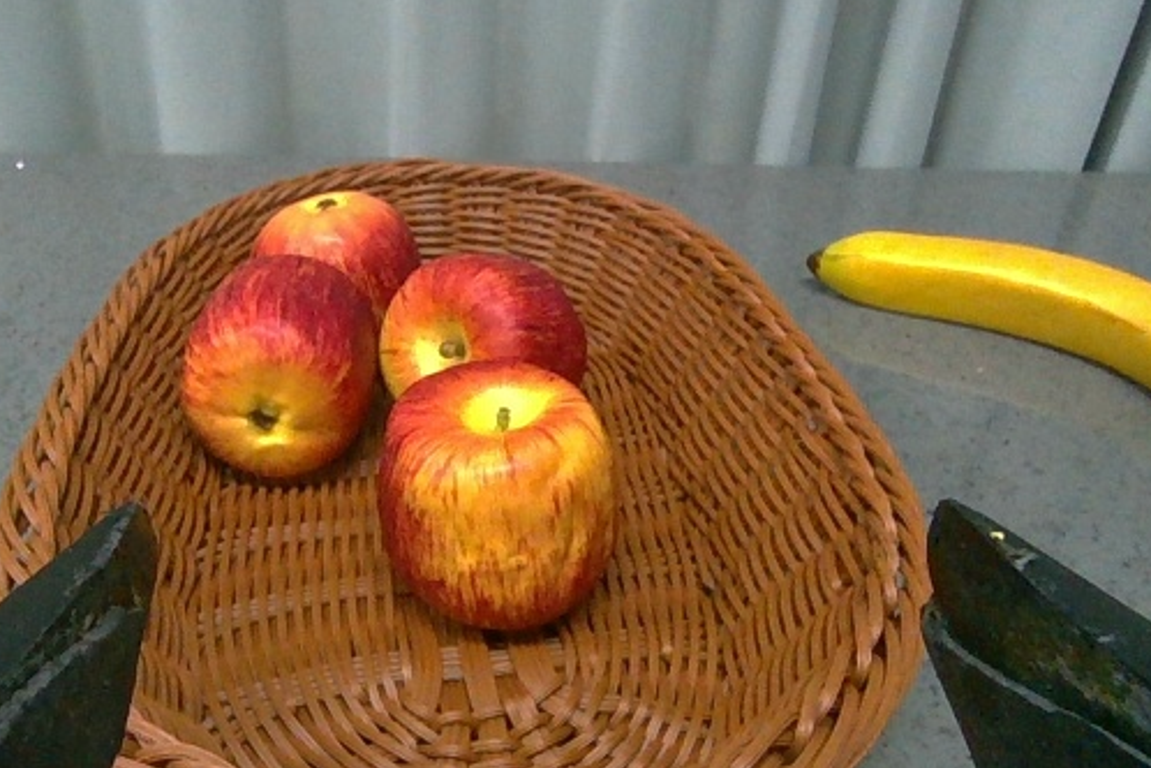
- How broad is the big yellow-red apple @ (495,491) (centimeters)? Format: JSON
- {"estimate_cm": 6.3}
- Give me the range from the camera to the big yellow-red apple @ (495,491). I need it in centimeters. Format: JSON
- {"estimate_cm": 23.7}
